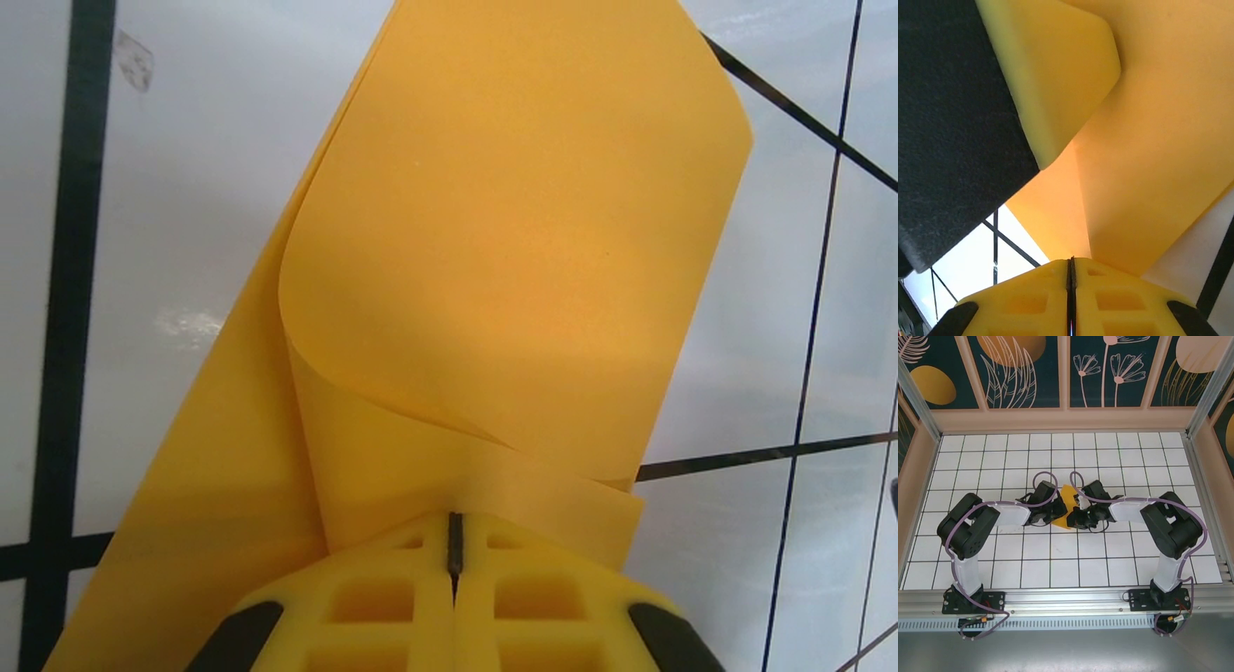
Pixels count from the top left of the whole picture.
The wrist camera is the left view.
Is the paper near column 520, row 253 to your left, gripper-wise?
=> no
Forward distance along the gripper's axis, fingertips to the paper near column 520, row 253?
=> 2.6 cm
